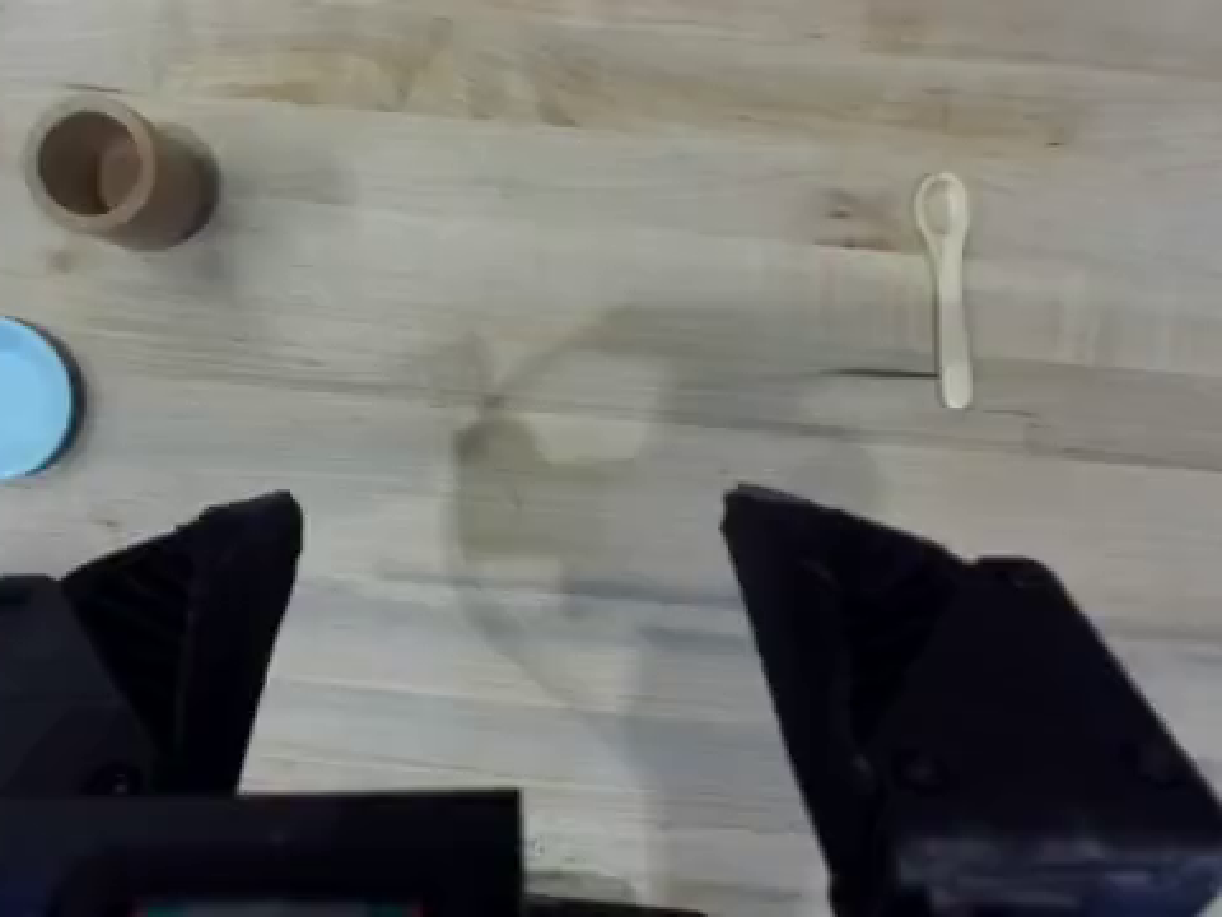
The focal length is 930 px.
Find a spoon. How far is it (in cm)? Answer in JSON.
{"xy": [943, 281], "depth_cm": 44.4}
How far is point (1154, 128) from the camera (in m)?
0.439
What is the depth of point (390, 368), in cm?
45.3
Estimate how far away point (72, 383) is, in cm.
45.0
